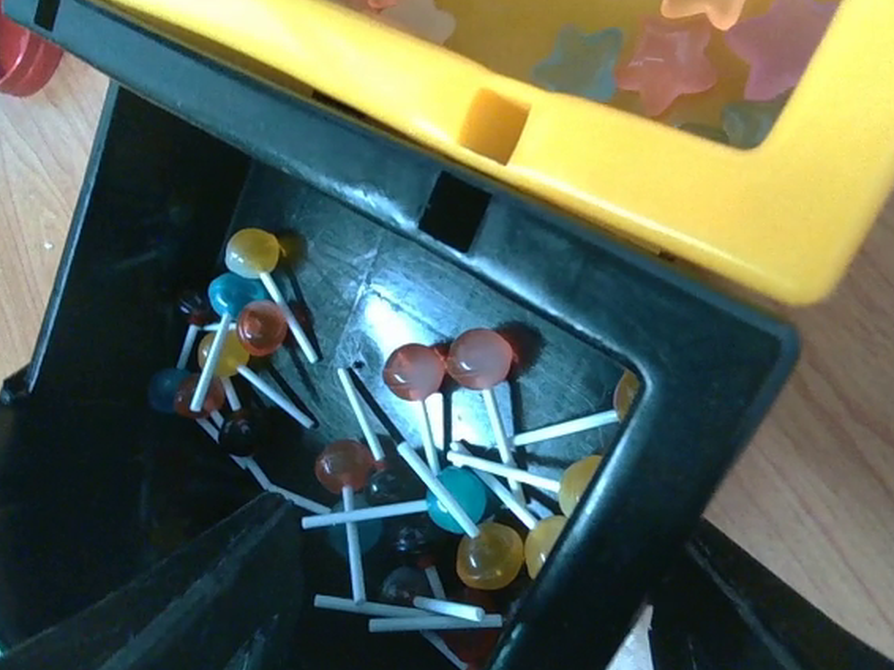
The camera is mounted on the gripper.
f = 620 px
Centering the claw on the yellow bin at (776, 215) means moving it two centimetres to the right and six centimetres up.
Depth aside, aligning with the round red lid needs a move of twenty centimetres to the left and six centimetres up.
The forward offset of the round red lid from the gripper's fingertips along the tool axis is twenty centimetres.
